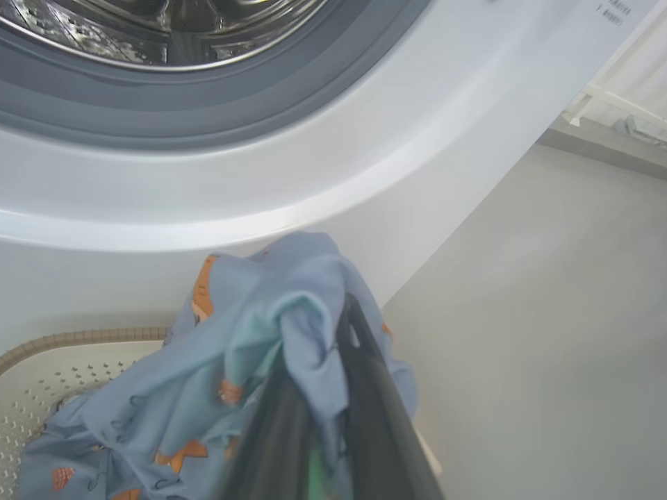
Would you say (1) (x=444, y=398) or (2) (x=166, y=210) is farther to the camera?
(1) (x=444, y=398)

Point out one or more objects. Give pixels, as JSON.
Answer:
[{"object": "clothes", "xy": [254, 333]}]

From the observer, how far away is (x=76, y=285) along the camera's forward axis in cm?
26.9

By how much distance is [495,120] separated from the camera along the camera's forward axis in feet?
0.789

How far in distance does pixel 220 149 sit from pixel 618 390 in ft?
2.932

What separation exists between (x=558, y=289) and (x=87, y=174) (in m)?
0.959

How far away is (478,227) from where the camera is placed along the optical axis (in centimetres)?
87.9

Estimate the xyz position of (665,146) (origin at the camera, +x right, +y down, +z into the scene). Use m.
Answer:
(1.847, -0.583, 1.812)

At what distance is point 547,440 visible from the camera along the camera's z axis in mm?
545

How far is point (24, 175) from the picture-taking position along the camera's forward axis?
206 millimetres

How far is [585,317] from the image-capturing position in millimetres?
797

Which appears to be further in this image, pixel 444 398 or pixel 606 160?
pixel 606 160

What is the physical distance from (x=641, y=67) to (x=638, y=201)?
555 mm

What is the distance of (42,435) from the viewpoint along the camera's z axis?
0.977 feet

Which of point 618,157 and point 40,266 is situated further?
point 618,157

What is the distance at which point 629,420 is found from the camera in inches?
25.06

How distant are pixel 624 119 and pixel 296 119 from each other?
6.680ft

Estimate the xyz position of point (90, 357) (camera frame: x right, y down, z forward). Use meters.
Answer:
(-0.216, 0.096, 0.297)
